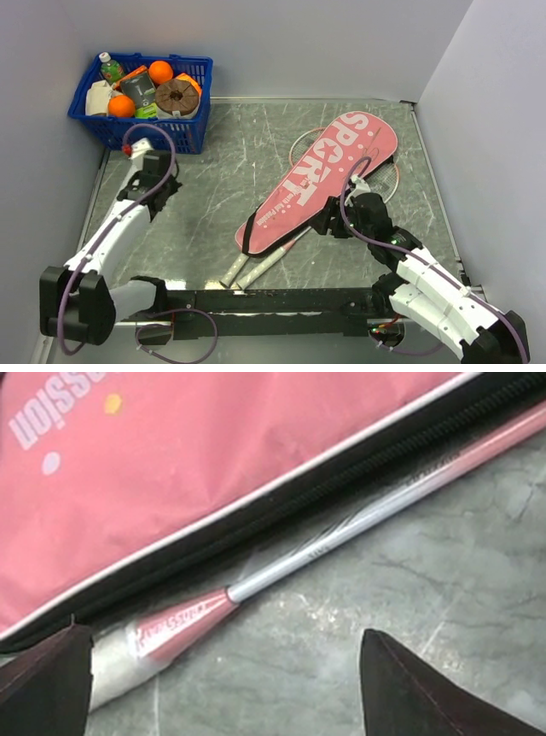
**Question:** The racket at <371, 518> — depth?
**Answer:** I'd say 22.2 cm.

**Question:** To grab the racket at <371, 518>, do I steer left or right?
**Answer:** Should be right.

